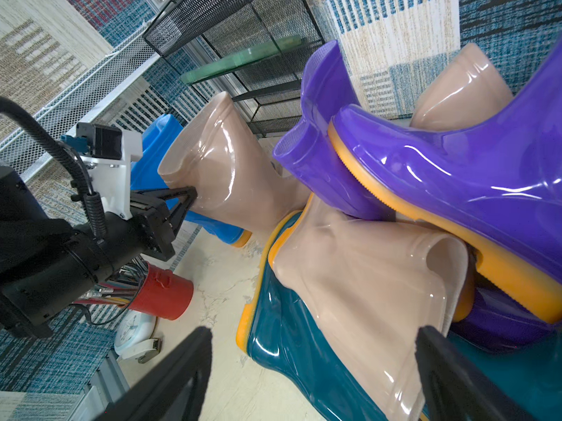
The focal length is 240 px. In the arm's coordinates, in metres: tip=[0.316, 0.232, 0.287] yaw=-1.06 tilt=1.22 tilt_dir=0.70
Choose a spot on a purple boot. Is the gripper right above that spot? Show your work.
Purple boot: at (537, 183)
Where the gripper would land: (403, 389)
Gap right in the image ≈ 0.126 m
Gap up in the image ≈ 0.088 m
Image right, in the arm's axes = (cos(yaw), sin(yaw)) = (cos(-1.06), sin(-1.06)) = (0.489, -0.872)
Image up, in the arm's axes = (-sin(yaw), cos(yaw)) = (0.872, 0.489)
Move = gap right · image right + gap up · image up = 0.126 · (0.489, -0.872) + 0.088 · (0.872, 0.489) = (0.138, -0.067) m
Target = tip + move = (0.316, 0.232) + (0.138, -0.067) = (0.454, 0.165) m
Distance to move = √(0.138² + (-0.067)²) = 0.153 m
Lined up (within 0.02 m)? 0.153 ≥ 0.02, so no
